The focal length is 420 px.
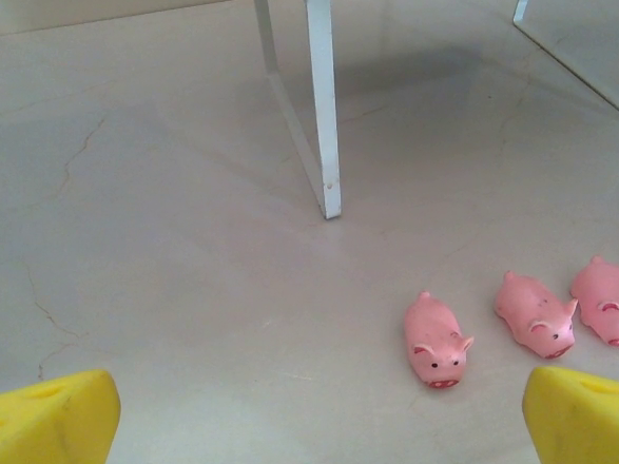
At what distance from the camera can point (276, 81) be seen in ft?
1.373

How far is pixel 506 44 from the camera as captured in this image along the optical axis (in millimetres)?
438

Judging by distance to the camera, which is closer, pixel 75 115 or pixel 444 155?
pixel 444 155

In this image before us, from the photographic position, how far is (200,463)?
212 millimetres

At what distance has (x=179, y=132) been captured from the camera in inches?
15.06

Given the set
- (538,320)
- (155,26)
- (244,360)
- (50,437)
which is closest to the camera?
(50,437)

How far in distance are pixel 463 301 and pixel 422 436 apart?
0.283 feet

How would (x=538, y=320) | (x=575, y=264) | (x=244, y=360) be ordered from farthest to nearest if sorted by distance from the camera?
(x=575, y=264), (x=244, y=360), (x=538, y=320)

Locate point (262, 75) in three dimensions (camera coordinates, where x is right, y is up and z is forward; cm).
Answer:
(-4.9, 16.3, 43.1)

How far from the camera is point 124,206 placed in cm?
32.9

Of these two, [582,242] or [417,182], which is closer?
[582,242]

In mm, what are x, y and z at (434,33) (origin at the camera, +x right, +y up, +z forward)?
(140, 223, 462)

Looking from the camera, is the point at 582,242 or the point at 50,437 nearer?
the point at 50,437

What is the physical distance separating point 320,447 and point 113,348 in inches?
5.47

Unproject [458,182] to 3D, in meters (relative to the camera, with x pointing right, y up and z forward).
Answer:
(0.115, 0.038, 0.320)

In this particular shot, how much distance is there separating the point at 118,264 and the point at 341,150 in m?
0.196

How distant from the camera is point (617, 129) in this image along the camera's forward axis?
1.133 feet

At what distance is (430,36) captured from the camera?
458 millimetres

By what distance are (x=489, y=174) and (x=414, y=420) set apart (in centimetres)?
19.9

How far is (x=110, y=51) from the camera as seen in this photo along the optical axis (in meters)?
0.484

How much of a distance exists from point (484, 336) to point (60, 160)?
1.216 ft

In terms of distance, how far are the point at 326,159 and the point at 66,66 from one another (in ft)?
1.240

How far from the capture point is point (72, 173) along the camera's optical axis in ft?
1.171
